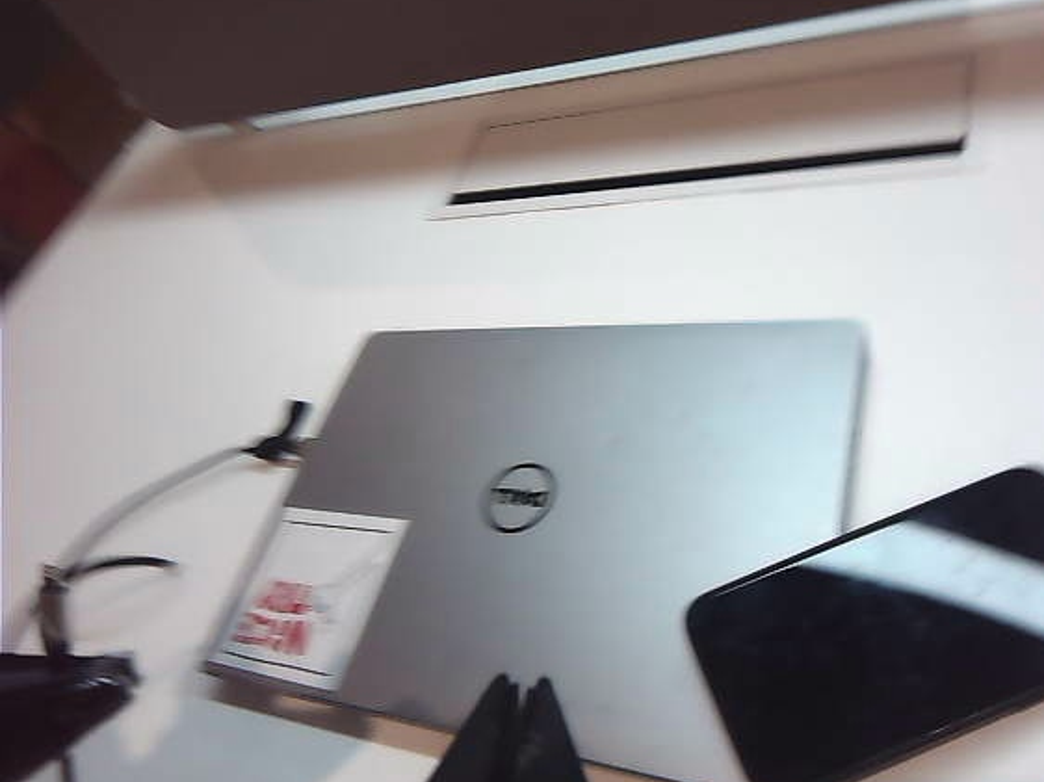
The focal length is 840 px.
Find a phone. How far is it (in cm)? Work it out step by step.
Position in the image: (920, 621)
Edge pixels: (882, 521), (970, 730)
Span in the image = sqrt((970 - 882)^2 + (730 - 521)^2) = 227 px
Physical span ≈ 8.3 cm
Distance = focal length * physical span / span in the image = 840 * 8.3 / 227 = 30.7 cm
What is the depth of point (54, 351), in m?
0.752
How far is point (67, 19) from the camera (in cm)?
77.3
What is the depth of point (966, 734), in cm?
31.2
